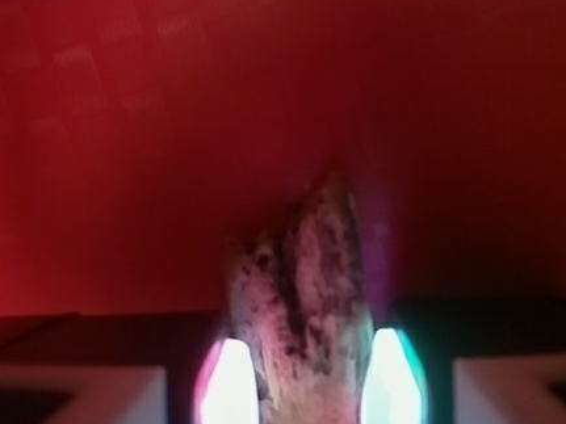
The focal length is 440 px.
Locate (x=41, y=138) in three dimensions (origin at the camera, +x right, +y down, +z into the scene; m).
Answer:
(-0.042, -0.012, 0.073)

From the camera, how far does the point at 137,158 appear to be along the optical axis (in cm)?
7.3

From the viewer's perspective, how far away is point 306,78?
0.07m

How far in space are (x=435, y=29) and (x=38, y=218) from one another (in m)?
0.07

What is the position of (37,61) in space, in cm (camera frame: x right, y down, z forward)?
(-4.0, -2.5, 6.8)

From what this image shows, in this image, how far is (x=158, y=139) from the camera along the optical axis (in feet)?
0.23

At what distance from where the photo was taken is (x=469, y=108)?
0.07 meters

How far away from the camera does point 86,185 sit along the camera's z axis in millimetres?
75

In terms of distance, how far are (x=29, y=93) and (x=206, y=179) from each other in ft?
0.11

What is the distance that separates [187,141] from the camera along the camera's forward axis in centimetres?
7.1

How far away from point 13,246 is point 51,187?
15 mm

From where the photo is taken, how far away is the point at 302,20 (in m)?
0.06

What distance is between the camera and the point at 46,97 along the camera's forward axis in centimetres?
7.0

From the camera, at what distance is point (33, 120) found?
7.2 cm

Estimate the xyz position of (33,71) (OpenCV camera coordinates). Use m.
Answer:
(-0.041, -0.023, 0.069)

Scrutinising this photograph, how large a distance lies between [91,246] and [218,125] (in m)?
0.03
